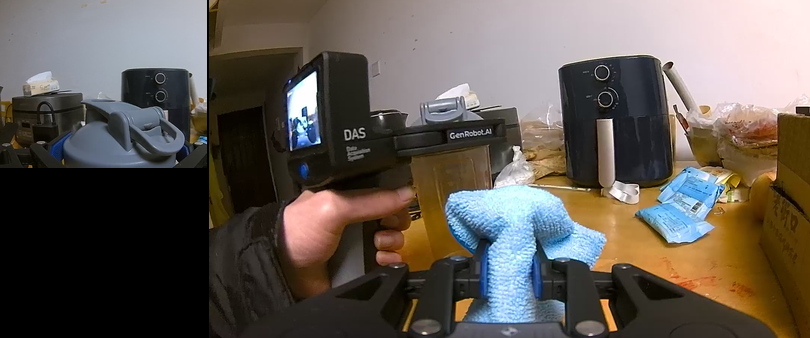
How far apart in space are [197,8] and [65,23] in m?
0.94

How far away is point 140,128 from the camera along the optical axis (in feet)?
0.32

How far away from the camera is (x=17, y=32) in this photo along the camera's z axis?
1.14 meters

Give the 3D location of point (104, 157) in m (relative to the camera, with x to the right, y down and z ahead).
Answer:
(0.000, 0.043, 0.087)

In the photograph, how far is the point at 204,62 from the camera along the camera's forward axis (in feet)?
2.88

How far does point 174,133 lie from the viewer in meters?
0.10

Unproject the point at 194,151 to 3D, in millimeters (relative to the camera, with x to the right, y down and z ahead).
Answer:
(53, 39, 76)

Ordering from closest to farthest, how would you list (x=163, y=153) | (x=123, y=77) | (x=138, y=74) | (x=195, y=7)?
(x=163, y=153), (x=138, y=74), (x=123, y=77), (x=195, y=7)

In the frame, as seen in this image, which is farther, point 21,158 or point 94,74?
point 94,74

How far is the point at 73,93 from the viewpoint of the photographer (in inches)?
24.53

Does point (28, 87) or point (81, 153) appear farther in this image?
point (28, 87)

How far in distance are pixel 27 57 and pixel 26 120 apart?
77.4cm

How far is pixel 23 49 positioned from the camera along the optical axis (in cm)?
111.9

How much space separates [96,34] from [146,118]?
0.98 meters

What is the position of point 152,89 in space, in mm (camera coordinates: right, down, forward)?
(154, 16, 490)

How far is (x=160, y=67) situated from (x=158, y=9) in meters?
0.41

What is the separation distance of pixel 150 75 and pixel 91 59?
577 mm

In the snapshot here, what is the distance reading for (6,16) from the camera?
118.3 cm

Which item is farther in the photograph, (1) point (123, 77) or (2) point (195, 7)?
(2) point (195, 7)

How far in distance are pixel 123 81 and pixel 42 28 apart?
0.86 metres

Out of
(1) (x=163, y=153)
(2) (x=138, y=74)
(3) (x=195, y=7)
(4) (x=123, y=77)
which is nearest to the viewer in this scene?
(1) (x=163, y=153)

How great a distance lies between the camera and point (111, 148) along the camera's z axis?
92 mm

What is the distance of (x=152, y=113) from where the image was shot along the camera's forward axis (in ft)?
0.35
